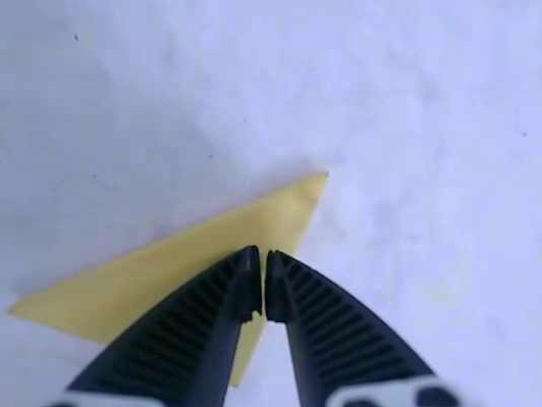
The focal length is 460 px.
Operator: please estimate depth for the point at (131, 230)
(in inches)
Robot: Depth: 5.3 inches.
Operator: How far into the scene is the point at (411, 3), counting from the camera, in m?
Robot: 0.126 metres, roughly.
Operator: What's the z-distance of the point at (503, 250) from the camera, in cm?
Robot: Depth: 14.3 centimetres.
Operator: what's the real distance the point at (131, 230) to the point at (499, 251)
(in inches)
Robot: It comes to 4.4 inches.
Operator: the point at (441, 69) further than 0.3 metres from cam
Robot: no
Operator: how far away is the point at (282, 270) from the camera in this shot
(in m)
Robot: I'd say 0.117 metres.
